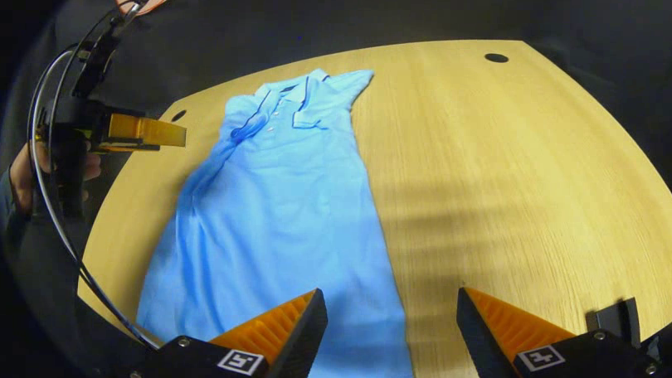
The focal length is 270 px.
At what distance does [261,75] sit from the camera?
2.110ft

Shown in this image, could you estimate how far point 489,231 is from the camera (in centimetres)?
21.5

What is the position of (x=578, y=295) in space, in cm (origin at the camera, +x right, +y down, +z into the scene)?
(20.4, 11.2, 14.1)

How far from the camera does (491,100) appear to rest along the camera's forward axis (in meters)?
0.335

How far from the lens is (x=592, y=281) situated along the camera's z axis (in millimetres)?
141

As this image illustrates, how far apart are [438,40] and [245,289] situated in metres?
0.697

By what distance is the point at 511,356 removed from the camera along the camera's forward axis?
62 mm

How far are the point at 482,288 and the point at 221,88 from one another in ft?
2.612

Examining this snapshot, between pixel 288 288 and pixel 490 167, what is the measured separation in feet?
0.854

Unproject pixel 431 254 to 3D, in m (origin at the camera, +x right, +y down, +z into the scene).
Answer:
(0.084, 0.068, 0.222)

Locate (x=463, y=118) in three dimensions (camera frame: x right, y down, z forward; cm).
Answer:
(17.4, -11.3, 32.6)

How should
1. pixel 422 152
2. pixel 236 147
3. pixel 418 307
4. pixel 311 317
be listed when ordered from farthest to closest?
pixel 236 147
pixel 422 152
pixel 418 307
pixel 311 317

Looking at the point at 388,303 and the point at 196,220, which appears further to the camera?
the point at 196,220

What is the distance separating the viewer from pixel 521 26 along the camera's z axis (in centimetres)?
42.1

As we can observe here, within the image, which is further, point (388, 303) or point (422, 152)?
point (422, 152)

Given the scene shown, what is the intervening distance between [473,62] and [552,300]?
49.9 cm

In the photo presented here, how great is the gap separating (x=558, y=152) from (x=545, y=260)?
0.552 feet

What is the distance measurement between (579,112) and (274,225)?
477 millimetres

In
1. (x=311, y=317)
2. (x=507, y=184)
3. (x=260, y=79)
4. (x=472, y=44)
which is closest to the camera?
(x=311, y=317)

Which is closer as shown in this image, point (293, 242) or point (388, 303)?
point (388, 303)

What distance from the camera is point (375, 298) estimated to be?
208 millimetres

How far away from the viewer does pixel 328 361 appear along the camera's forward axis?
0.180 m

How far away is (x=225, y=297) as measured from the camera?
9.68 inches
